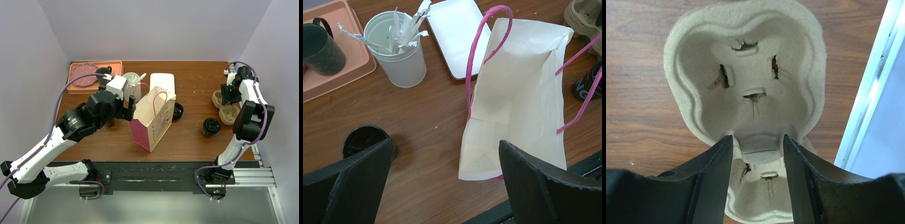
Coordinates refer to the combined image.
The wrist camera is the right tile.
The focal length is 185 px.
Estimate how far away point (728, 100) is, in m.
0.166
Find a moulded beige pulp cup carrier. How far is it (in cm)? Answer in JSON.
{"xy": [746, 84], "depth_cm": 16.5}
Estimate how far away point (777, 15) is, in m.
0.106
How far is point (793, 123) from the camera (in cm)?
14.6
